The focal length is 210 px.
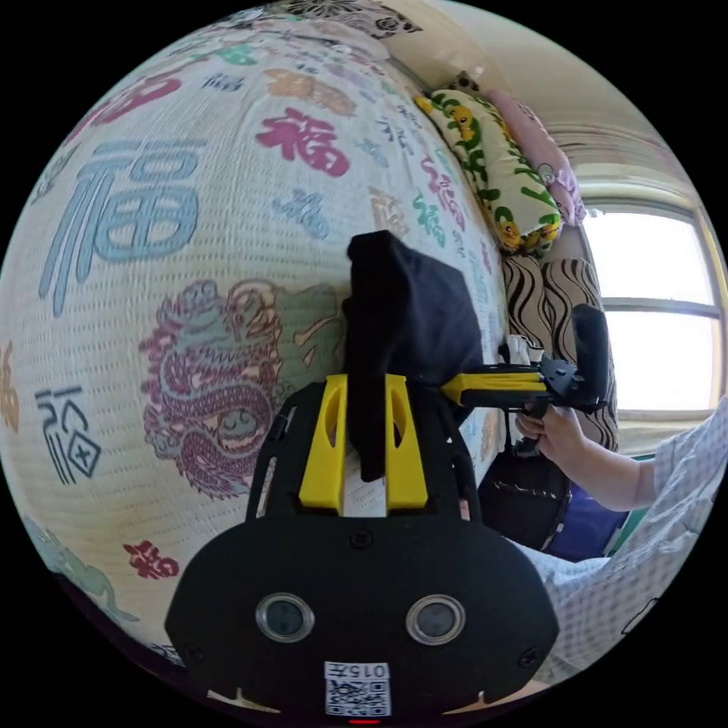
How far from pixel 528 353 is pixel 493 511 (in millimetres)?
601

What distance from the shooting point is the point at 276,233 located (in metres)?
0.142

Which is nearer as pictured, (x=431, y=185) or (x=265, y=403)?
(x=265, y=403)

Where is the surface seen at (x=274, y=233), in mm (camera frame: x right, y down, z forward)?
(-73, -111, 141)

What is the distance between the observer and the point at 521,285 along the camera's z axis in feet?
2.571

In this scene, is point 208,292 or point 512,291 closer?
point 208,292

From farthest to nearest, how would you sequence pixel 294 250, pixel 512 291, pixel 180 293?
1. pixel 512 291
2. pixel 294 250
3. pixel 180 293

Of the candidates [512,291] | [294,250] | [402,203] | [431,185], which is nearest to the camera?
[294,250]

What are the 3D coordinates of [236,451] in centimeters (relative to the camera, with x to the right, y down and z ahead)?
(-9.0, 5.5, 12.7)

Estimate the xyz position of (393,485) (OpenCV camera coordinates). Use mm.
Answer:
(9, 38, 66)

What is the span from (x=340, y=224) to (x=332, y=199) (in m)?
0.033

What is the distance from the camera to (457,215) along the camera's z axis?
409 millimetres

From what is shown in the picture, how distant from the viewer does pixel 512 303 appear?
818 mm

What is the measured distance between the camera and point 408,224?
10.17 inches

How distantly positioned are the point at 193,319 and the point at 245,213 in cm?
9.2

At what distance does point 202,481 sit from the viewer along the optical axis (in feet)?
0.354

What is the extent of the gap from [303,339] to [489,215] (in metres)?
1.007

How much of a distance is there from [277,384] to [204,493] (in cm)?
9.8

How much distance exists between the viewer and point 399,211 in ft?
0.808

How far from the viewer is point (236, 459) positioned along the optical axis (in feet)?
0.413

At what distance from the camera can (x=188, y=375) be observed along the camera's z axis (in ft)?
0.349

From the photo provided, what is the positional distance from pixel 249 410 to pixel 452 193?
0.638 meters
